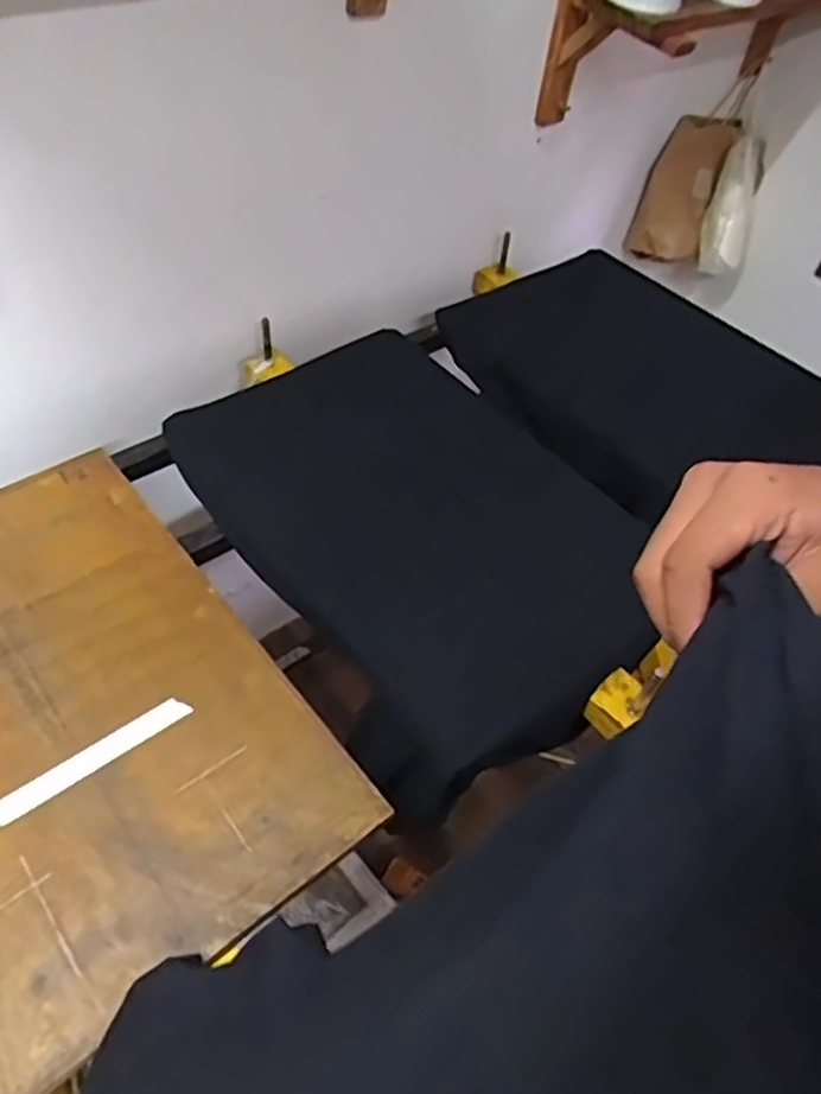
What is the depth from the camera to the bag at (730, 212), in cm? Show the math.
Opposite edges: (747, 131), (716, 276)
True size across the line of sight ~ 27.8 cm
Size in pixels = sqrt((747 - 716)**2 + (276 - 131)**2) = 148 px
Focal length ~ 770 px
Distance = focal length * true size / size in pixels = 770 * 27.8 / 148 = 144.6 cm
